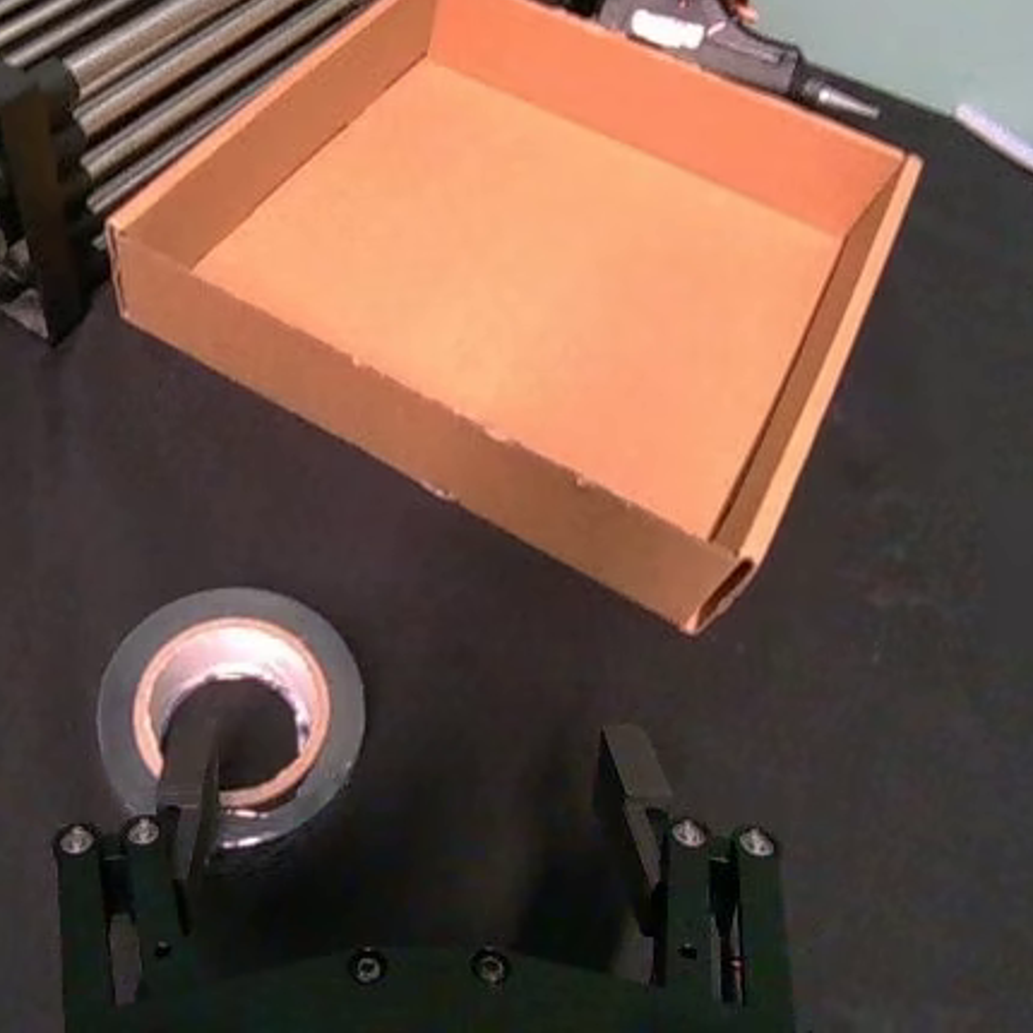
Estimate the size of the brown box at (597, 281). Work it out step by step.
Physical span ≈ 20.0 cm
Endpoints: (261, 96), (825, 407)
Span in the image = √((825 − 261)² + (407 − 96)²) = 644 px
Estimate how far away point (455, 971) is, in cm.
11.9
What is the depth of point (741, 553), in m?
0.227
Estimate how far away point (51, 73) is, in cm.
24.3
